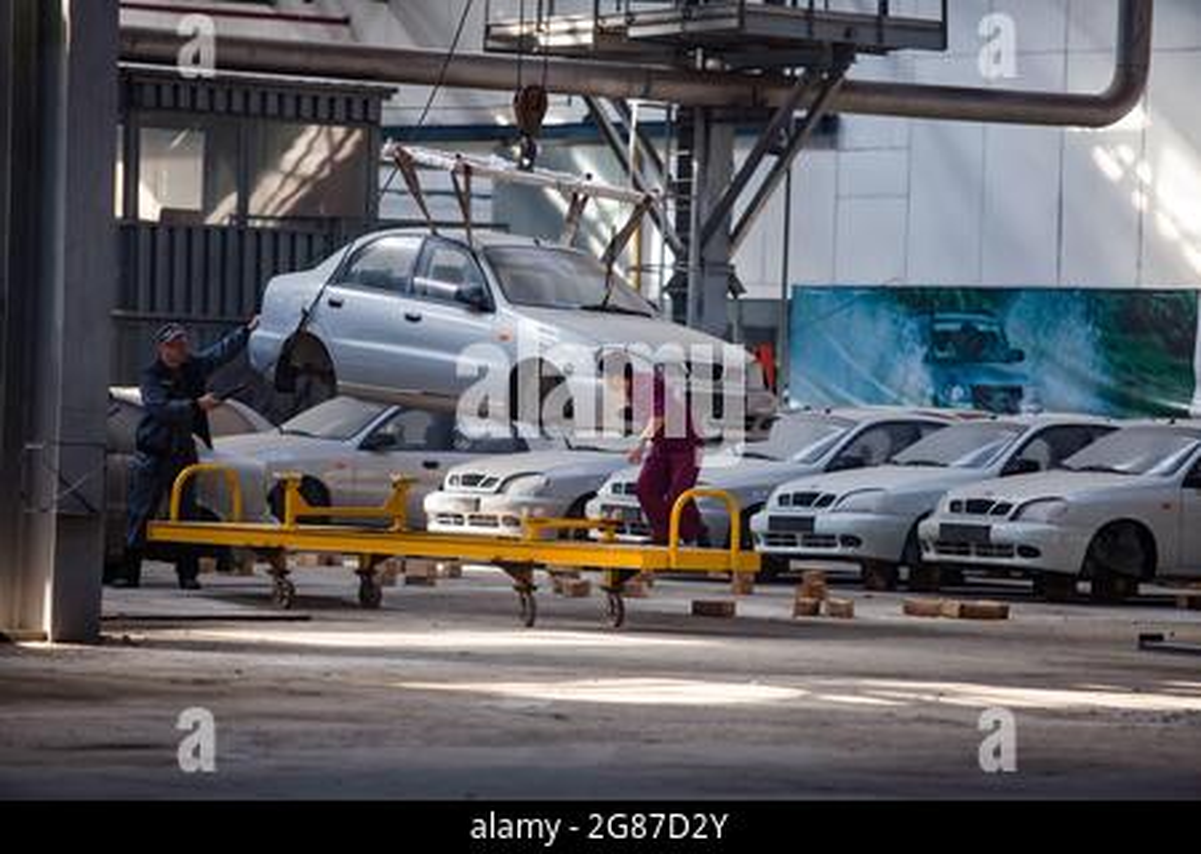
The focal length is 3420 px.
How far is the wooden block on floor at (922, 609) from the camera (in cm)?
2541.4
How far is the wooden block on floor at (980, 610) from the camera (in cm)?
2515.6
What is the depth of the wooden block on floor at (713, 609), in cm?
2442.2
